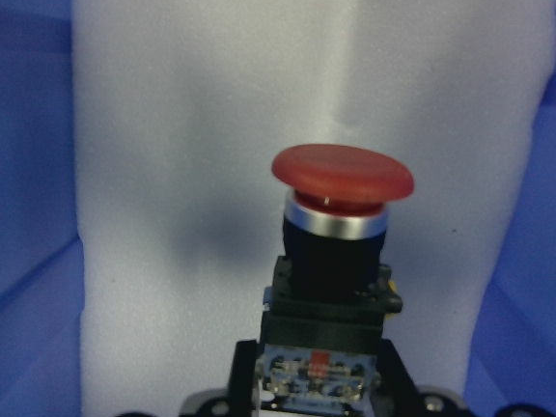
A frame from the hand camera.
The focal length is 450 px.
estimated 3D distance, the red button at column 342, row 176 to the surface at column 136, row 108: 9.3 cm.
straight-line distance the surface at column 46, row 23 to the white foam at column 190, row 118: 5.8 cm.
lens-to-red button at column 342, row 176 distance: 13.0 cm.
